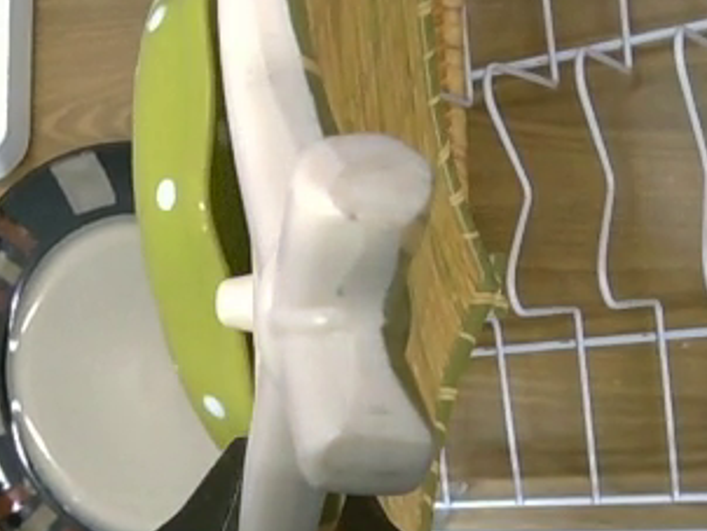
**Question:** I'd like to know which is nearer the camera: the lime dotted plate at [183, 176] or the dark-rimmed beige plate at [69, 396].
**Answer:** Looks like the lime dotted plate.

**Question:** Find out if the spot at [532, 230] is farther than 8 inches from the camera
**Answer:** Yep

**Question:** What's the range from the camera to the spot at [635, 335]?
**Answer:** Somewhere near 362 millimetres.

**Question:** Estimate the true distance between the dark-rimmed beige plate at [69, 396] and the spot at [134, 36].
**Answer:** Roughly 179 millimetres.

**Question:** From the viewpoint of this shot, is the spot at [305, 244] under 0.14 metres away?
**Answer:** Yep

